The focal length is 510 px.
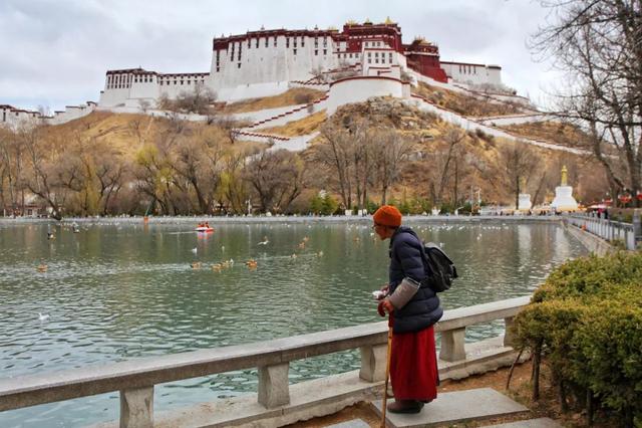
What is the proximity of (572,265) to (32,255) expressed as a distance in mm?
29384

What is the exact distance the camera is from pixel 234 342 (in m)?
10.9

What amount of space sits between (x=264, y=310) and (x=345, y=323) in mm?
2530

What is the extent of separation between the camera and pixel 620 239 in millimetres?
19703

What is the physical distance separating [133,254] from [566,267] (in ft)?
85.8

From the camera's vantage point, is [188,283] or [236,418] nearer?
[236,418]

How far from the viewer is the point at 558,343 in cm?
407

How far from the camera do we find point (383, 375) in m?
5.15

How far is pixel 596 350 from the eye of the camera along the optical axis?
11.6 feet

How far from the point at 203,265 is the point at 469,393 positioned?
19560mm

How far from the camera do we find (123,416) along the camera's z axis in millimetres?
3926

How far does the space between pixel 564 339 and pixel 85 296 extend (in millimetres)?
15377

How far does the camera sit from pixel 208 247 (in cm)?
3200

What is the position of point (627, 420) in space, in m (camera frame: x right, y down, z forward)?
(2.16, 1.45, 3.62)

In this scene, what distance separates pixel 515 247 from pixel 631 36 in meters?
22.6

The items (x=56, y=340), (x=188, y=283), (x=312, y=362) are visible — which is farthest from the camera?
(x=188, y=283)

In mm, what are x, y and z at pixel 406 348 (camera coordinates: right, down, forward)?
(739, 1153, 4434)

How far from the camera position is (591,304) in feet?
13.6

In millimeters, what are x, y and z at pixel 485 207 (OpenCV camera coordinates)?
(24428, -971, 76688)

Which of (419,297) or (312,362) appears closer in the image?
(419,297)

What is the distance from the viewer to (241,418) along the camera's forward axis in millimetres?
4242

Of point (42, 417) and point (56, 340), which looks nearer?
point (42, 417)

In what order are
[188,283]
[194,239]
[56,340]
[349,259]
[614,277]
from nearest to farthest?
[614,277] < [56,340] < [188,283] < [349,259] < [194,239]
